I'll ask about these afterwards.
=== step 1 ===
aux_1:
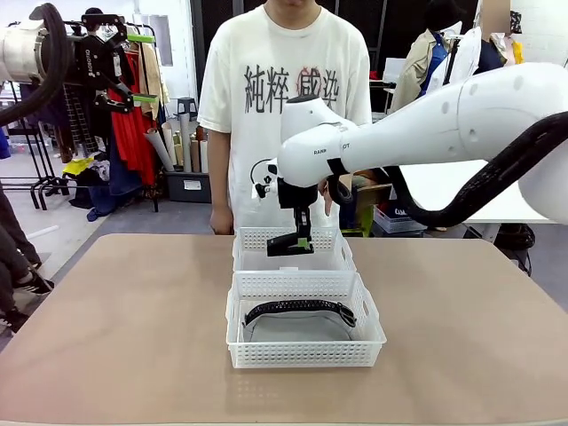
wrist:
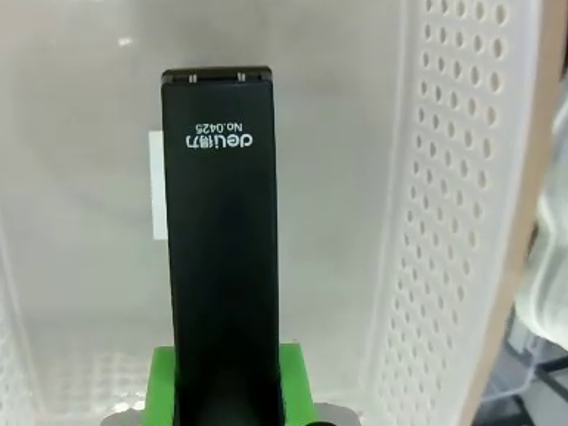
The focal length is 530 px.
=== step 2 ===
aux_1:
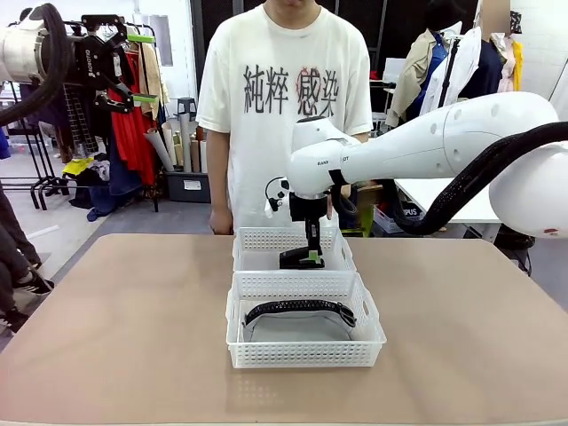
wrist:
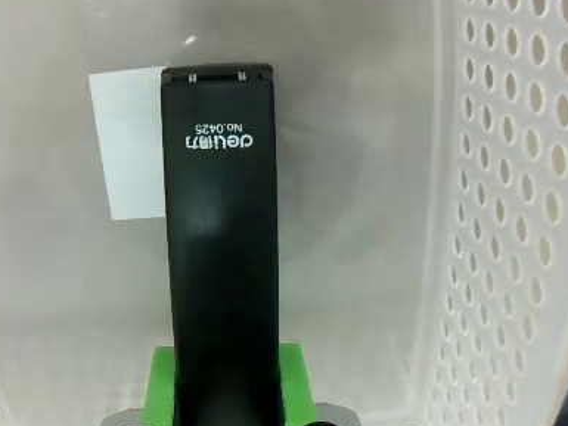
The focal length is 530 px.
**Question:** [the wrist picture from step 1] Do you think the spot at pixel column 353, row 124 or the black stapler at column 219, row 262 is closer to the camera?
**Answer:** black stapler at column 219, row 262

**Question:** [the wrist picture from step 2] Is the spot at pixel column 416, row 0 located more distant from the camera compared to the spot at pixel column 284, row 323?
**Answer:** no

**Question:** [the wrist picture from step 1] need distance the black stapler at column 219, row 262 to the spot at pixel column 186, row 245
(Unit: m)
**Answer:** 0.009

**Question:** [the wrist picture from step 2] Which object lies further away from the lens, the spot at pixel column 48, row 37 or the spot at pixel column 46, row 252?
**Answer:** spot at pixel column 46, row 252

